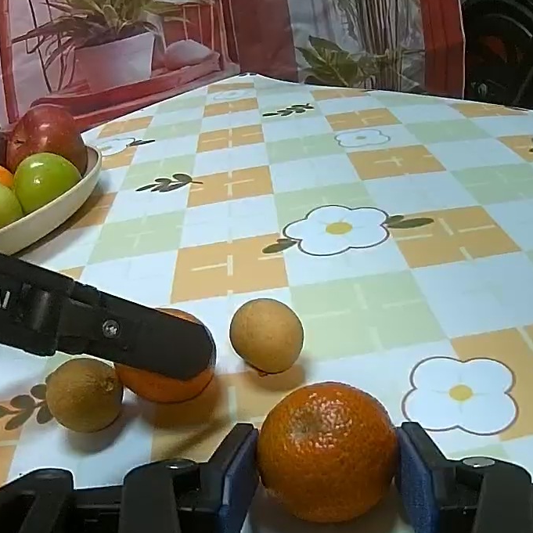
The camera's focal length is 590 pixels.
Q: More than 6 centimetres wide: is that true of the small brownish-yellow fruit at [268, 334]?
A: No.
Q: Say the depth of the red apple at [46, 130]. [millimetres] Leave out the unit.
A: 358
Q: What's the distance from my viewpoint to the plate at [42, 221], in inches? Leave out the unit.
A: 12.3
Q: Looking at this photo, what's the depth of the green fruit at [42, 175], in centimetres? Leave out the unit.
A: 32.4
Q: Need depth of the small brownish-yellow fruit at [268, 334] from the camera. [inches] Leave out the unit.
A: 7.8
